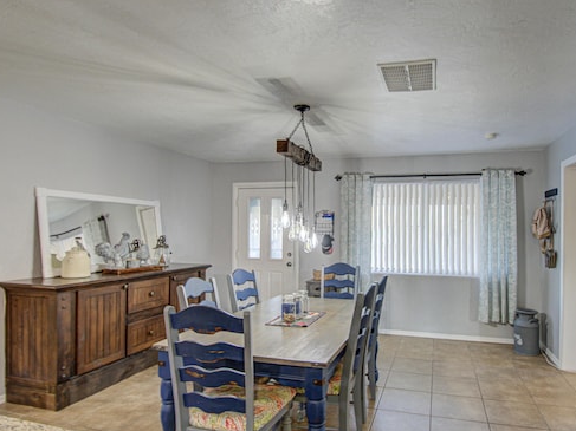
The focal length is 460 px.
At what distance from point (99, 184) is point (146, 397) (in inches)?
83.1

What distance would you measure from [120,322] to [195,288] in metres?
1.37

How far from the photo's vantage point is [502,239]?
225 inches

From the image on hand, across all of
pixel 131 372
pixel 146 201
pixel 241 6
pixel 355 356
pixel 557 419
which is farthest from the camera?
pixel 146 201

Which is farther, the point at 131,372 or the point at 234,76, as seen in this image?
the point at 131,372

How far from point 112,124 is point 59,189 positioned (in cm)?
80

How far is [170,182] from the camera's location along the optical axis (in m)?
5.85

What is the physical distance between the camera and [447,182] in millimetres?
6046

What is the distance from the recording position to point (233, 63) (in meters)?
2.75

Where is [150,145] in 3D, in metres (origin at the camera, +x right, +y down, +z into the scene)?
(-1.64, -0.83, 5.41)

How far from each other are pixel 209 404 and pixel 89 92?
2426 millimetres

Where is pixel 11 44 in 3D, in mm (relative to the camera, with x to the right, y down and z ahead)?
(-1527, -946, 2468)

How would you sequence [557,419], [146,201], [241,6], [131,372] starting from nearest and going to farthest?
[241,6]
[557,419]
[131,372]
[146,201]

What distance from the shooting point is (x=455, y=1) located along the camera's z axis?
2.03 m

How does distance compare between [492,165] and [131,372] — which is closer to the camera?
[131,372]

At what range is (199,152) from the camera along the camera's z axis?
608 centimetres

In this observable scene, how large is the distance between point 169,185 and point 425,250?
344cm

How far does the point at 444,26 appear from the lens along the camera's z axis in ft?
7.47

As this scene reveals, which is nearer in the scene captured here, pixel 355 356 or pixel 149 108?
pixel 355 356

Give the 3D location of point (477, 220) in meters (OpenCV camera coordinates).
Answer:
(2.41, 0.06, 5.94)

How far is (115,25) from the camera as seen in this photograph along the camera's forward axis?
7.34 feet

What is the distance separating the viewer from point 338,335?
2917mm

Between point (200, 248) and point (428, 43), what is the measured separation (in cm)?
483
